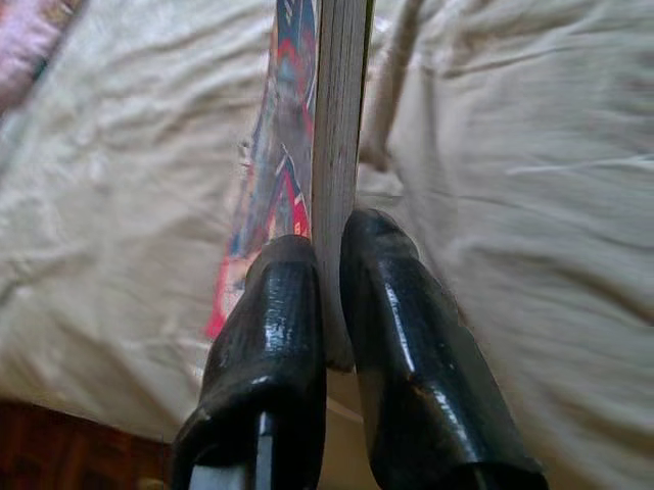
Input: I need the actual distance from the surface at x=623, y=150 to the surface at x=628, y=386, not the on-screen one. (Unit: centimetres)
Output: 11.1 centimetres.
Input: From the camera's point of view, is the surface at x=628, y=386 or the surface at x=623, y=150 farther away?
Output: The surface at x=623, y=150.
Input: Tell which is farther away: the surface at x=579, y=41 or the surface at x=239, y=306.
Output: The surface at x=579, y=41.
Input: which is deeper the surface at x=188, y=92 or the surface at x=430, y=105
Output: The surface at x=188, y=92.
Input: Camera-to-surface at x=136, y=113 range, in centimetres?
Output: 47.8 centimetres.
